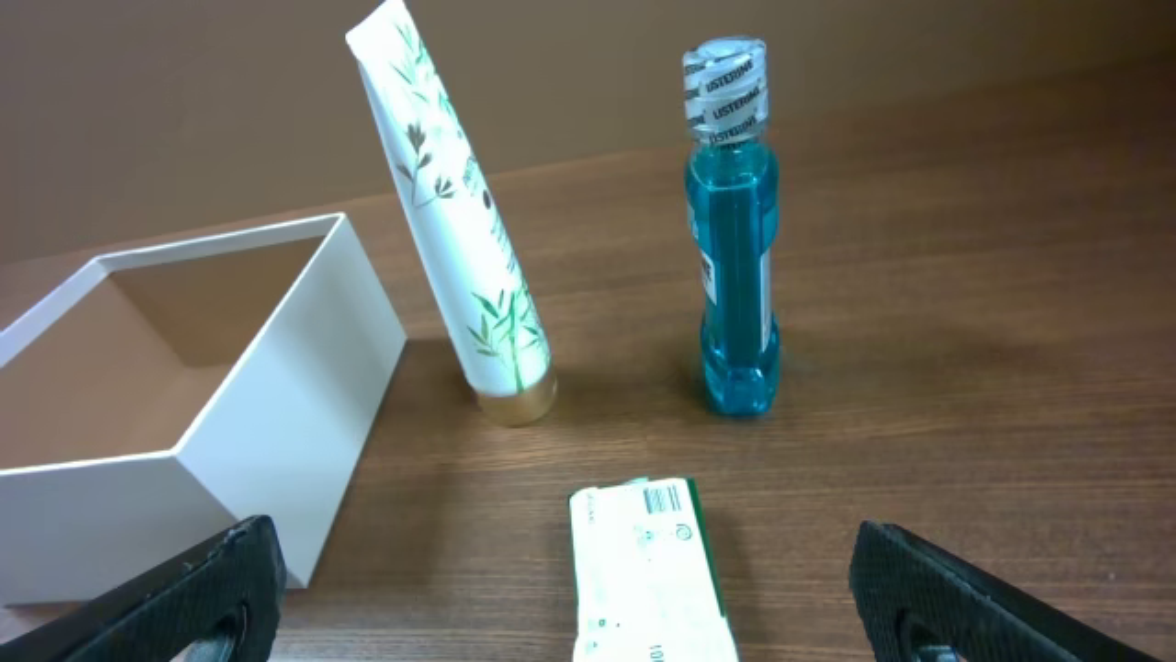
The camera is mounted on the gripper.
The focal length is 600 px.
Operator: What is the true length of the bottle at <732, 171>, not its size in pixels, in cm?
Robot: 17.6
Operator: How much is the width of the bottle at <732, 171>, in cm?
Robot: 3.5
